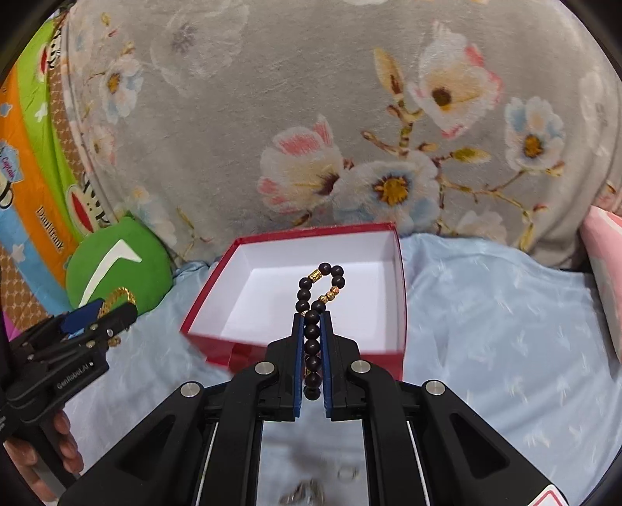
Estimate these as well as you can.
The camera's distance to the spot at pixel (504, 216) is greater than its distance to the spot at pixel (252, 378) by 308 mm.
The camera's distance to the spot at pixel (135, 417) is greater than its distance to the spot at pixel (332, 394) by 196 mm.
The scene depth at the spot at pixel (241, 197) is 483 mm.
The spot at pixel (248, 297) is at a depth of 478 mm.
The range from the camera to the spot at pixel (270, 304) is 449 mm.
The distance from the spot at pixel (332, 394) to the spot at pixel (248, 297) is 432 mm.
Measured point to point, the spot at pixel (504, 216) and the spot at pixel (270, 304) are 516 mm apart.
